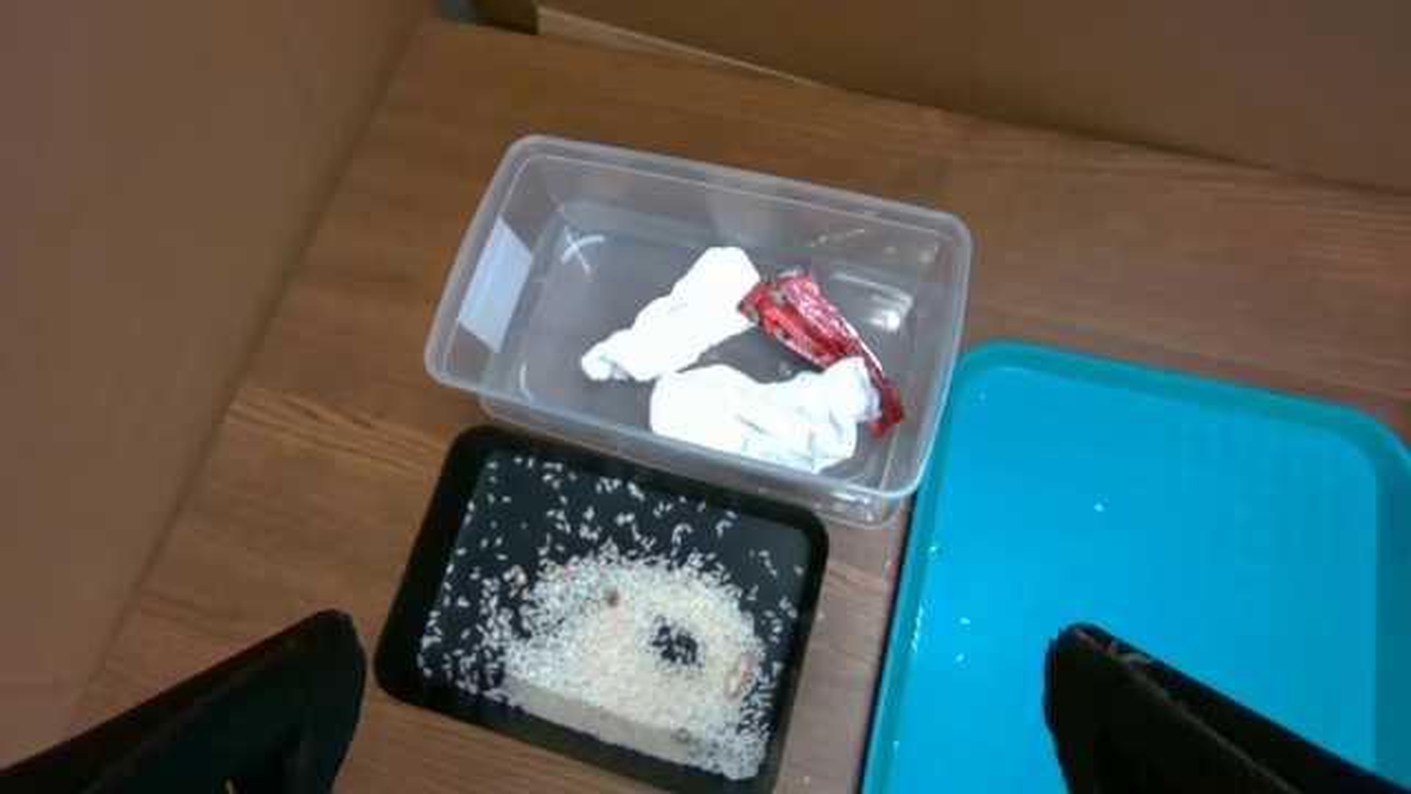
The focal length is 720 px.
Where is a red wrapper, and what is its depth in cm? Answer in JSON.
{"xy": [785, 307], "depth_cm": 50.9}
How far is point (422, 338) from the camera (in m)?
0.571
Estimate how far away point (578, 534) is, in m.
0.511
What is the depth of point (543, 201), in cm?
53.6
